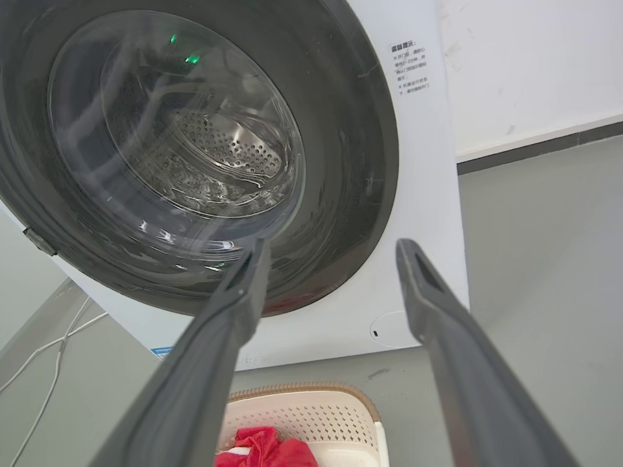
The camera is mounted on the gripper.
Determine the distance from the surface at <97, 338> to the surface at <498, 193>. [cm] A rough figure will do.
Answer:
Around 133 centimeters.
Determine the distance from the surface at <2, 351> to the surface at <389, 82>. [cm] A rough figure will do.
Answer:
Around 145 centimeters.
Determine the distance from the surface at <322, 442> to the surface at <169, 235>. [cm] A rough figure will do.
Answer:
Around 42 centimeters.
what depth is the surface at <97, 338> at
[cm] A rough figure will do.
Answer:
Close to 106 centimeters.
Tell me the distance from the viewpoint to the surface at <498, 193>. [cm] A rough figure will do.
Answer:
90 centimeters from the camera.
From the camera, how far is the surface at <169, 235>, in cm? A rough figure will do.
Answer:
Approximately 48 centimeters.
